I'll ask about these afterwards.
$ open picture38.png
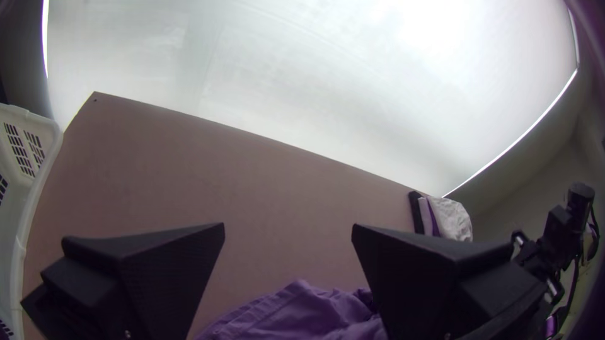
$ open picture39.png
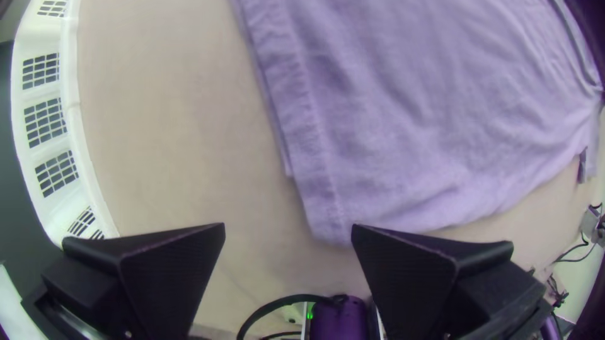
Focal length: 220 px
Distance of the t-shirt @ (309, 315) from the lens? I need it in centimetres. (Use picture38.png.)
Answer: 28.0 cm.
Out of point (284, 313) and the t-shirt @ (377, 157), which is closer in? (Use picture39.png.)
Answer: The t-shirt @ (377, 157).
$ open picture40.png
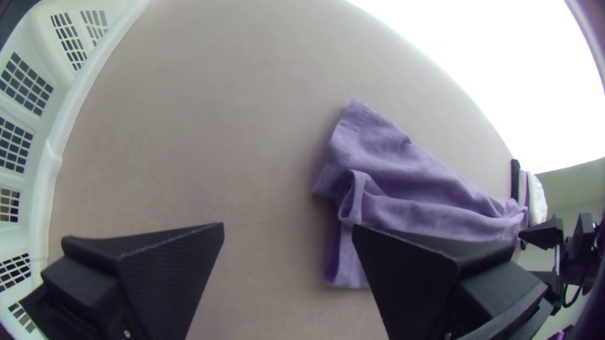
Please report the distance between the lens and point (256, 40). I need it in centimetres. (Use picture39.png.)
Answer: 10.4 cm.
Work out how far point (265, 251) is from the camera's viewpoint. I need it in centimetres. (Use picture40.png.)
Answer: 16.4 cm.
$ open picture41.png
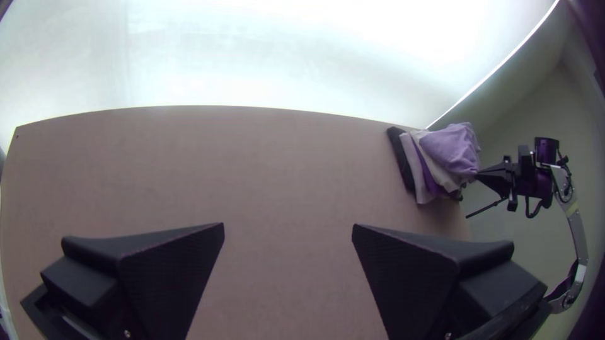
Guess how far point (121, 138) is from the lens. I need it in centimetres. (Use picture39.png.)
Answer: 14.0 cm.
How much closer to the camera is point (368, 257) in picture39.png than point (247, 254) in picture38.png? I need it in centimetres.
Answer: 21.6 cm.
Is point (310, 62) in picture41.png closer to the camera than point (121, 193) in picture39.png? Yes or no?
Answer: No.
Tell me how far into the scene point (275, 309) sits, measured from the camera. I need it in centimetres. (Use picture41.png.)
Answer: 24.5 cm.
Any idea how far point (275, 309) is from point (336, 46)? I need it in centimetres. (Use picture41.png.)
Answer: 52.4 cm.
